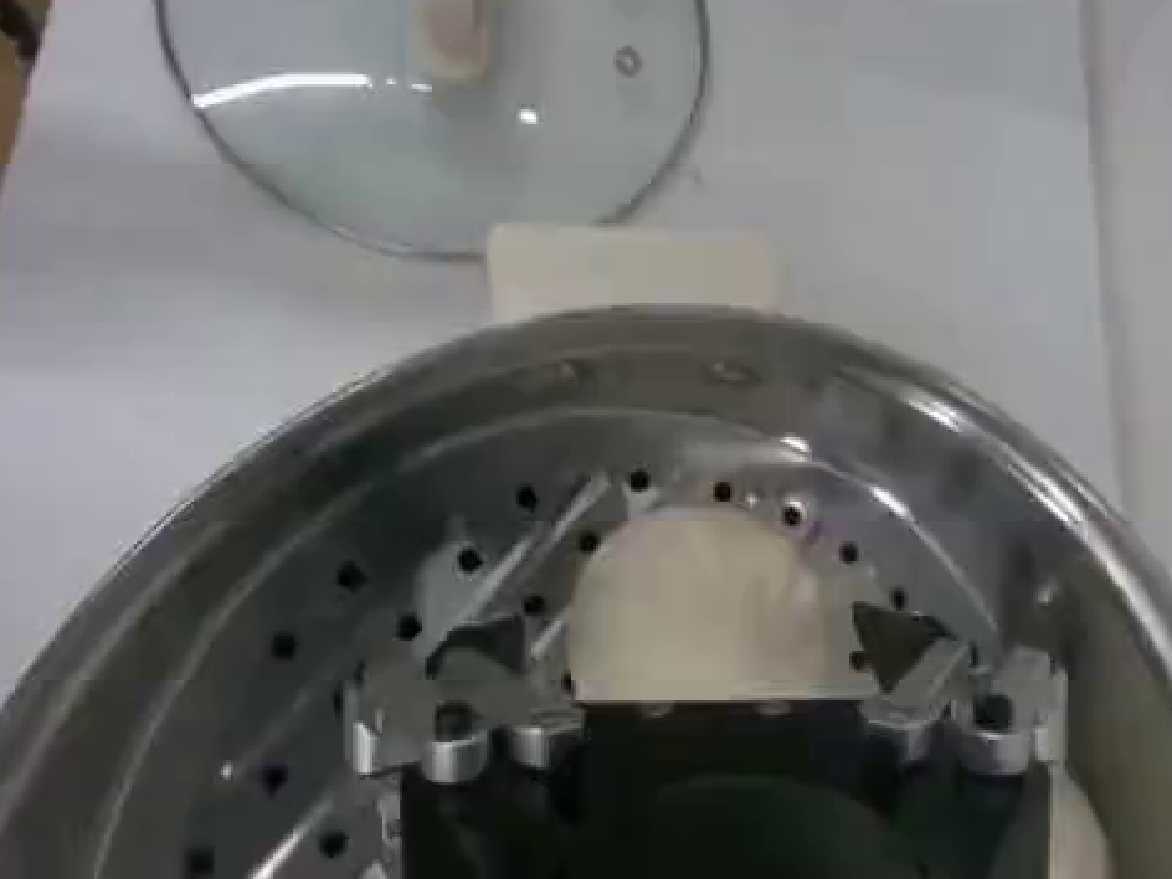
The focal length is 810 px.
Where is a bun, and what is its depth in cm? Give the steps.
Pixel: (696, 607)
Edge pixels: (569, 604), (882, 598)
Size in the image = √((882 − 569)² + (604 − 598)²) = 313 px
Real size ≈ 9.8 cm
Depth = focal length × real size / size in the image = 810 × 9.8 / 313 = 25.4 cm
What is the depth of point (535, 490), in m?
0.25
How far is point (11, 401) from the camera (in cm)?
35.2
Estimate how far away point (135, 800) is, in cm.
19.9
